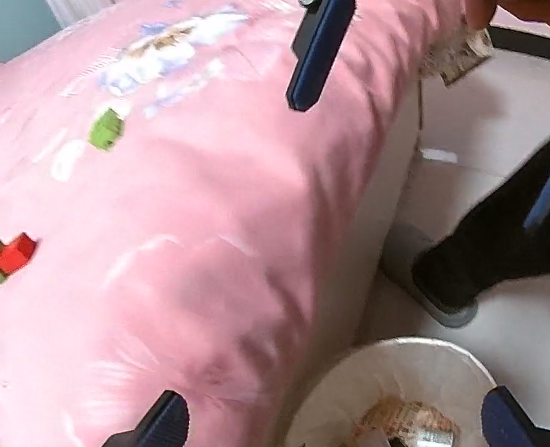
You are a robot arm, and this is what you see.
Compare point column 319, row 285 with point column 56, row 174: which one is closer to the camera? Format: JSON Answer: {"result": "point column 319, row 285"}
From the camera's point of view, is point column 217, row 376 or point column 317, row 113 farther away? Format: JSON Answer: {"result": "point column 317, row 113"}
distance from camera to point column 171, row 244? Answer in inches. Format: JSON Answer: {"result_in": 7.6}
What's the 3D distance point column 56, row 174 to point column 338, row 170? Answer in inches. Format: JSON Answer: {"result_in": 11.2}
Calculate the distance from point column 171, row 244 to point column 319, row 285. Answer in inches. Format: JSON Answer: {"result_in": 3.8}
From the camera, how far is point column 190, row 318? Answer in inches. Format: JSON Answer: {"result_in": 6.9}
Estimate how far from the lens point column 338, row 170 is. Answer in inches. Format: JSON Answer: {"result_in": 9.6}
